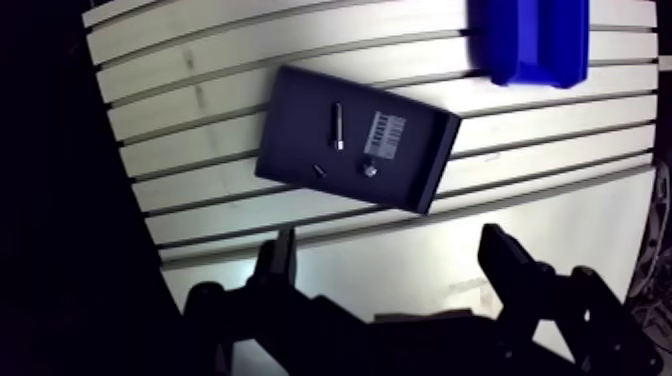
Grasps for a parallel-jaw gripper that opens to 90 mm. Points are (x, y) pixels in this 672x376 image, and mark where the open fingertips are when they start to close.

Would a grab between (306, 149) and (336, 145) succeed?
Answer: No

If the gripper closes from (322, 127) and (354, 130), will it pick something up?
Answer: Yes

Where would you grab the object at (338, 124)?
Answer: [[322, 126], [352, 123]]

